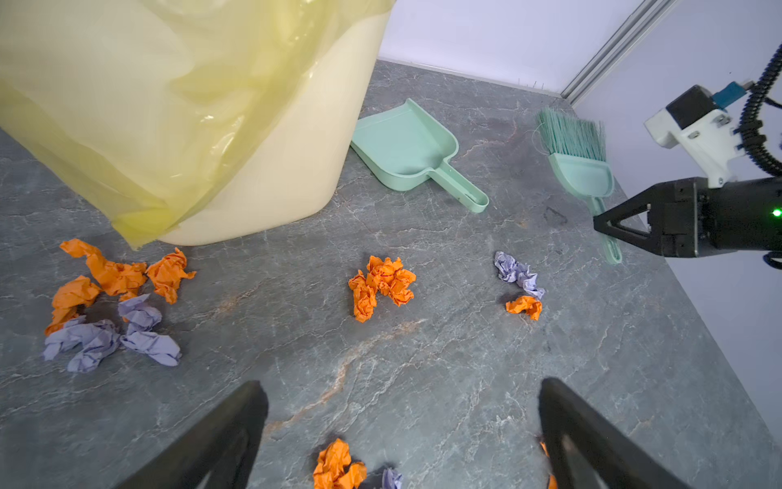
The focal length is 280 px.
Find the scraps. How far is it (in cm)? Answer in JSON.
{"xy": [383, 281], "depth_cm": 27.5}
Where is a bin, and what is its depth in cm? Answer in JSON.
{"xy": [297, 161], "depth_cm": 20.0}
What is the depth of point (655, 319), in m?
0.418
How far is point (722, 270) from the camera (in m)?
0.454
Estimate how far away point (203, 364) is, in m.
0.215
